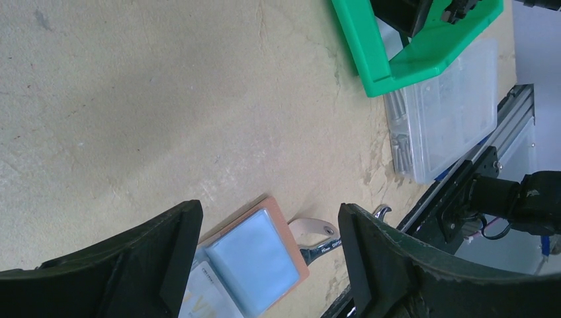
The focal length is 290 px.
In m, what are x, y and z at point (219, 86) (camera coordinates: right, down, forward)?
(-0.052, -0.059, 0.230)

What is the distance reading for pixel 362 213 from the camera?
11.9 cm

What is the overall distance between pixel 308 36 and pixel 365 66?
0.06 meters

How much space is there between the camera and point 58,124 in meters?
0.18

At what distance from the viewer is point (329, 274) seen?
13.32 inches

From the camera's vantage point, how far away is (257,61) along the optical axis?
0.24 meters

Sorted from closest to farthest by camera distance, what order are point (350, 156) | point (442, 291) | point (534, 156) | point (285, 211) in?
point (442, 291) < point (285, 211) < point (350, 156) < point (534, 156)

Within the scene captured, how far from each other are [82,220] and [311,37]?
241mm

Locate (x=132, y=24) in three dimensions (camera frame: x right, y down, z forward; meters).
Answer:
(-0.102, -0.091, 0.190)

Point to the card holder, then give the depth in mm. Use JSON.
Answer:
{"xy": [289, 233], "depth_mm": 280}

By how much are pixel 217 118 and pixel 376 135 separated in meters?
0.20

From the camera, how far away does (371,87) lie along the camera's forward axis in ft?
0.91

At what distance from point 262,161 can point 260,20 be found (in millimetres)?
122

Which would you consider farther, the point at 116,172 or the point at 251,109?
the point at 251,109

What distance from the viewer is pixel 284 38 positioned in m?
0.26

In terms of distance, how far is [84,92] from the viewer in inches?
7.11

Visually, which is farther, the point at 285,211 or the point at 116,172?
the point at 285,211

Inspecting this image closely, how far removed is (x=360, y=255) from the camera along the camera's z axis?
0.11 m
